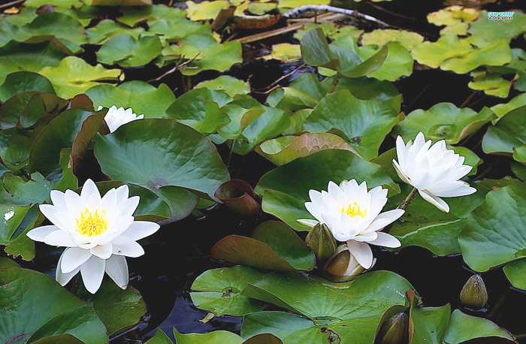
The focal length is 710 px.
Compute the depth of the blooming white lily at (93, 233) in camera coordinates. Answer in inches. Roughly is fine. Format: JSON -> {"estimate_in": 25}
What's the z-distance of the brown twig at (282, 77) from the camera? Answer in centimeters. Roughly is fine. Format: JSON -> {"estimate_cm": 116}
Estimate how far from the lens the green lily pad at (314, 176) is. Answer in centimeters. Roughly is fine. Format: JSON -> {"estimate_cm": 76}
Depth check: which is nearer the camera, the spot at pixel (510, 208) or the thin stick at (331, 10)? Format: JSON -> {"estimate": "spot at pixel (510, 208)"}
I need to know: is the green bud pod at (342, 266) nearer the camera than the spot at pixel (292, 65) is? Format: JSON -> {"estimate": true}
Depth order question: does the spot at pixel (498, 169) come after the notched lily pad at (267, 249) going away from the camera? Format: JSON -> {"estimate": true}
